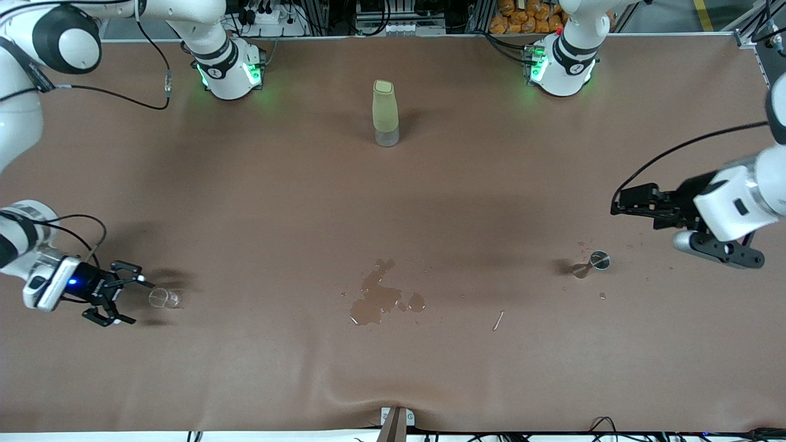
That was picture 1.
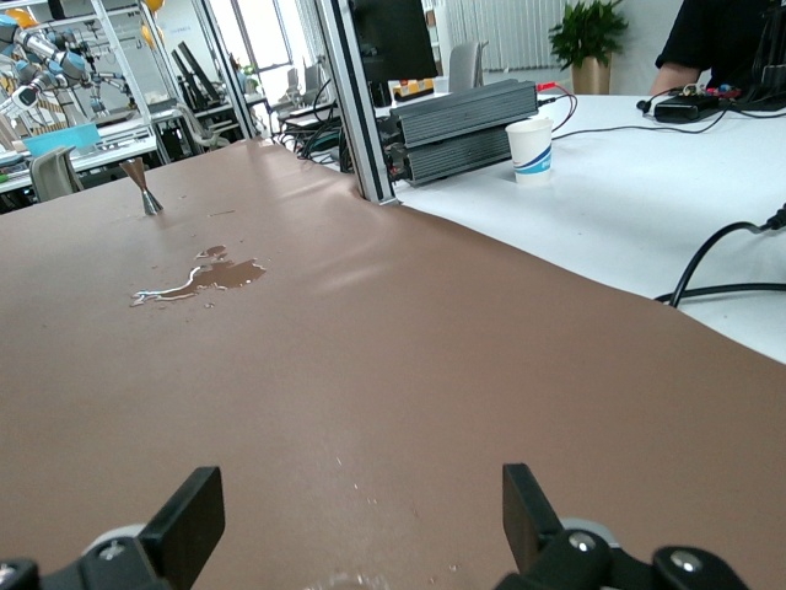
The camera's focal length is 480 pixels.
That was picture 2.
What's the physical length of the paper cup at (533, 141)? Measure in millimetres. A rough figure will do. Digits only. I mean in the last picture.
100
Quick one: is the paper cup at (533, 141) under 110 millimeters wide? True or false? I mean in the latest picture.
True
